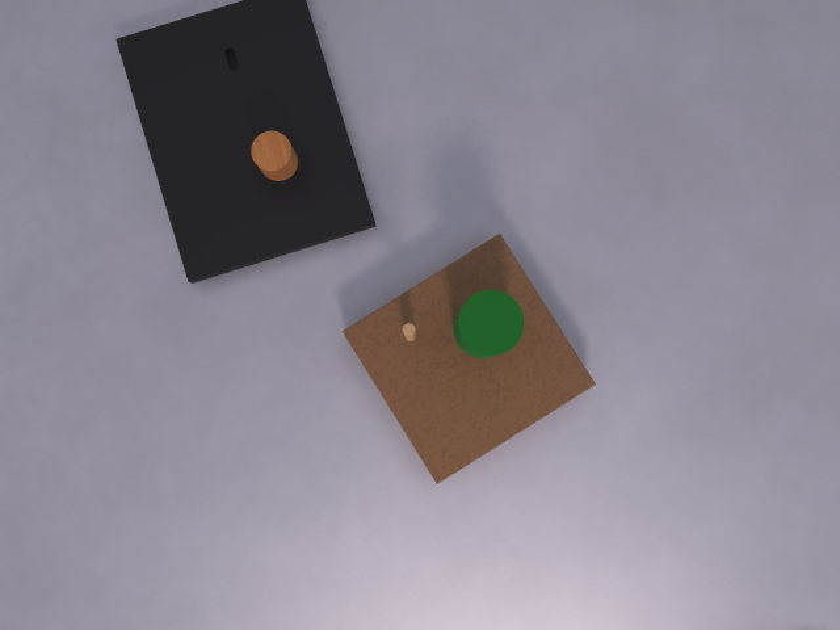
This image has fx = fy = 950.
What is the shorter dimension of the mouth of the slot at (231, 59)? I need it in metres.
~0.004 m.
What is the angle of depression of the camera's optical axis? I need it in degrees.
~86°.
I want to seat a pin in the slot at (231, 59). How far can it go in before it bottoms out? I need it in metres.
~0.006 m.
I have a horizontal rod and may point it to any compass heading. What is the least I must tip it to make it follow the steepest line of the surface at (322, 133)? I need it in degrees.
~0°.
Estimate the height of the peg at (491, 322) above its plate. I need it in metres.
~0.054 m.
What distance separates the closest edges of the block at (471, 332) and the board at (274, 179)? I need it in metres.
~0.036 m.
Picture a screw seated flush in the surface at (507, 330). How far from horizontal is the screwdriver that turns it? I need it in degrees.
~90°.
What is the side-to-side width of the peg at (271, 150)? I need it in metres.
~0.018 m.
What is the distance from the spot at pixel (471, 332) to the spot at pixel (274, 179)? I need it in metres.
~0.131 m.
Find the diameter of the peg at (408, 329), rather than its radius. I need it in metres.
~0.005 m.
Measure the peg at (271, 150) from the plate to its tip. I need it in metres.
~0.022 m.
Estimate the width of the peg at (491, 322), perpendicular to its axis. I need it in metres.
~0.026 m.
